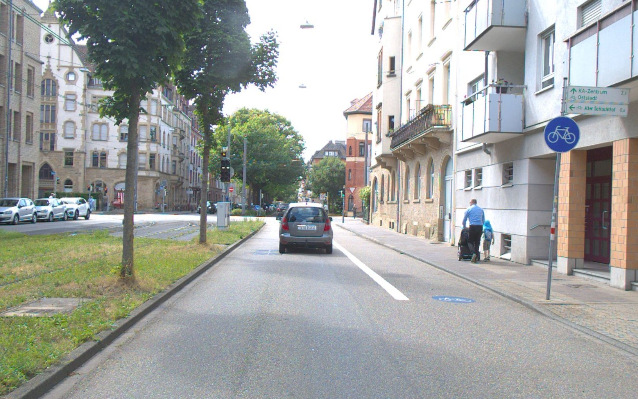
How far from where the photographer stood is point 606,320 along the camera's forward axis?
9254 mm

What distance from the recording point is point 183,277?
12281 millimetres

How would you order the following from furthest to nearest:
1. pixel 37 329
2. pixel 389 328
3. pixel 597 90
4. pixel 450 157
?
1. pixel 450 157
2. pixel 597 90
3. pixel 389 328
4. pixel 37 329

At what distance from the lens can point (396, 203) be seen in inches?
1558

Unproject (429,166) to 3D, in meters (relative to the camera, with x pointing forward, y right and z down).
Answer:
(30.74, 5.35, -1.51)

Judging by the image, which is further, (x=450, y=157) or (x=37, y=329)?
(x=450, y=157)

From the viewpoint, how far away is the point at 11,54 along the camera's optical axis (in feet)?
143

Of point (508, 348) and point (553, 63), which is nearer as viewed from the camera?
point (508, 348)

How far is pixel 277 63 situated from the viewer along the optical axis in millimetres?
19242

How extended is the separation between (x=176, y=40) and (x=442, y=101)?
61.8 feet

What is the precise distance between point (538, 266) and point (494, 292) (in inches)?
206

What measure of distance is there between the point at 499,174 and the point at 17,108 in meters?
37.0

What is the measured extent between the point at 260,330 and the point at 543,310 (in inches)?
195

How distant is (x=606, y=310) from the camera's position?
9.86 m

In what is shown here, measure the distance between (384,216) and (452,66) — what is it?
19084 mm

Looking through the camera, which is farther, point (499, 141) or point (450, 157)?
point (450, 157)

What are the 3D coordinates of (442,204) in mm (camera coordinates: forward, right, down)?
(27933, 5470, 214)

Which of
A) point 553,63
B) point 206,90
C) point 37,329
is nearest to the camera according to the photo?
point 37,329

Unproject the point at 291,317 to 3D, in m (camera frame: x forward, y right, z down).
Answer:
(8.44, -0.37, 1.50)

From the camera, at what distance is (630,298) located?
10878mm

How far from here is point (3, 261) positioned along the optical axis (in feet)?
46.8

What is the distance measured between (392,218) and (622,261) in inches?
1116

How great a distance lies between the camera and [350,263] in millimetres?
16833
